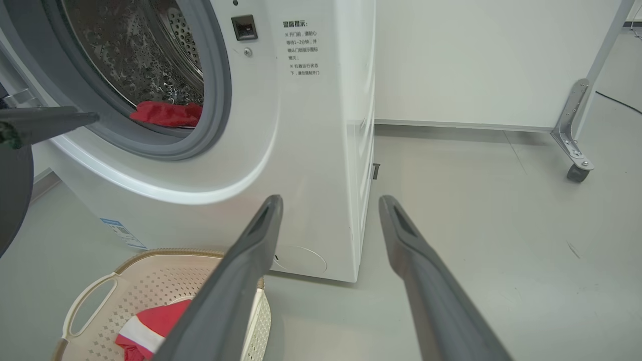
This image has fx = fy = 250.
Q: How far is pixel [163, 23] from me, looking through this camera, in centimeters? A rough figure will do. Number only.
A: 57
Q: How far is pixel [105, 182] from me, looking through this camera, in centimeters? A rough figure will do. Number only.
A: 42
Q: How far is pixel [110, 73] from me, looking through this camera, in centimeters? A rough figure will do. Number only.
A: 42
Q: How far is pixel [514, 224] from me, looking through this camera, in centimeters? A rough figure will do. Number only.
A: 57
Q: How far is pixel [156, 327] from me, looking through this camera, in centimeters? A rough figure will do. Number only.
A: 39
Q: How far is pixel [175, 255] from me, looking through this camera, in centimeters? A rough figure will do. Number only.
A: 43
